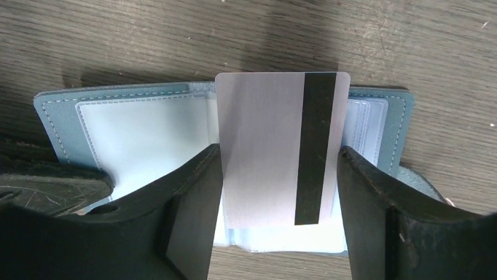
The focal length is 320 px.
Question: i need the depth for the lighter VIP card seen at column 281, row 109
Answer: Looks like 13.2cm.

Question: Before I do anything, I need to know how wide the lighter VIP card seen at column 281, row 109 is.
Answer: I'd estimate 5.2cm.

